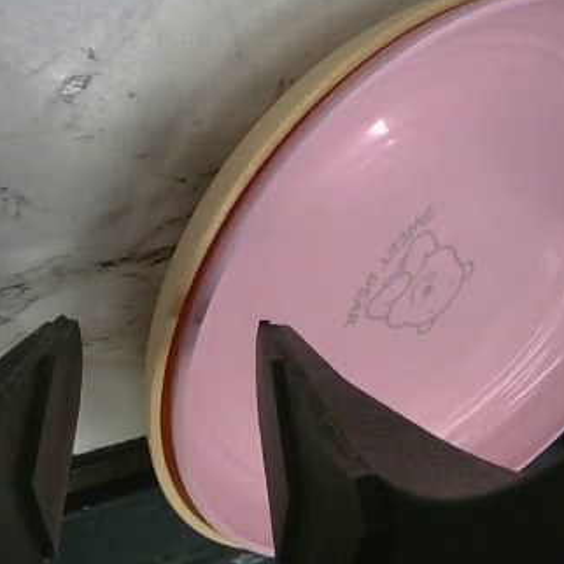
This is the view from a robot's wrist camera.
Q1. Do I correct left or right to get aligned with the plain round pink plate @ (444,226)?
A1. Relative to the end effector, the plain round pink plate @ (444,226) falls on the right.

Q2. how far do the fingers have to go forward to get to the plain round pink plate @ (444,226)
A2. The approach-axis offset between the TCP and the plain round pink plate @ (444,226) is 6.8cm.

